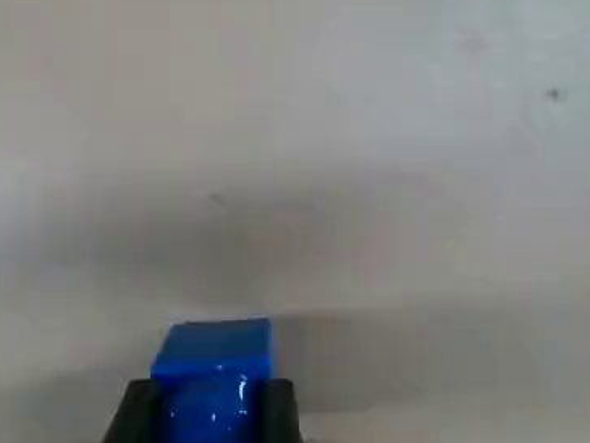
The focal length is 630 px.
The distance from the camera to the held blue block at <210, 417> is 13.9cm.
Point <524, 285> sits 19.0cm from the camera.
Point <157, 185> and the held blue block at <210, 417> sit about 7.8cm from each other.
Measured from the camera, point <25, 406> is 19.9cm away.
